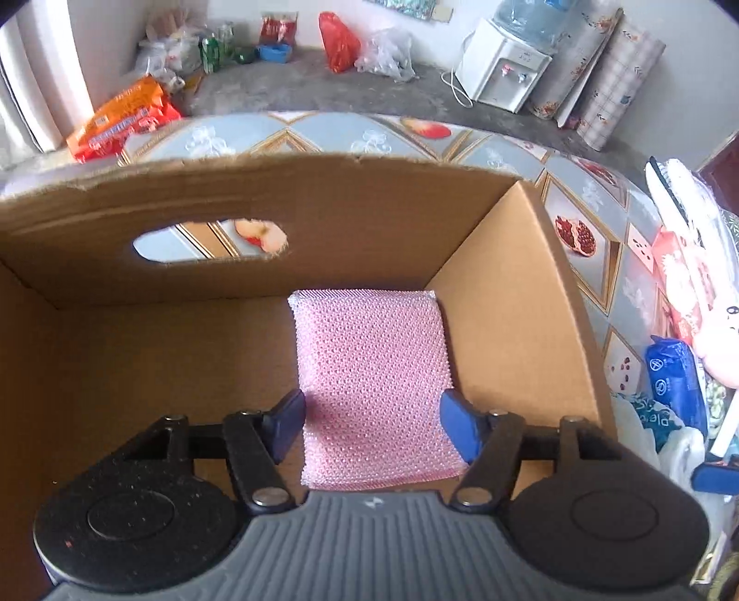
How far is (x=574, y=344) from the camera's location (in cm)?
11.9

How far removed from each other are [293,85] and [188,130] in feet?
3.503

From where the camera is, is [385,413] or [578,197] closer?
[385,413]

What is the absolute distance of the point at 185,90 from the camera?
36.67 inches

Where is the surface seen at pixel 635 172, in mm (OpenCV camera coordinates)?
(1615, -897, 1543)

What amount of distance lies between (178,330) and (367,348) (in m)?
0.117

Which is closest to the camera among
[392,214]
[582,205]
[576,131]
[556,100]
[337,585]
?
[337,585]

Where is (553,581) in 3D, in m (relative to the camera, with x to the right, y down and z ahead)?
(0.029, 0.042, 0.038)

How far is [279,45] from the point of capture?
1.096 metres

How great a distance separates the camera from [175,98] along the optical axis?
0.897m

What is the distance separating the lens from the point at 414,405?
0.542ft

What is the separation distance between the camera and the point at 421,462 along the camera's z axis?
15.3 centimetres

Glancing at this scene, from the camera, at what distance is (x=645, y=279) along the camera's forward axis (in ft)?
1.135

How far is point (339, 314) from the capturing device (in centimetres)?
17.3

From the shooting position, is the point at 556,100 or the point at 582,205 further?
the point at 556,100

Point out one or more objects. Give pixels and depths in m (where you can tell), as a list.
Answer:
- cardboard box (504, 315): 0.155 m
- blue pack (675, 379)
- pink sponge (370, 370): 0.166 m

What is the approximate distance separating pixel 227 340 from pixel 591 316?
31.5cm

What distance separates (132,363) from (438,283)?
193 mm
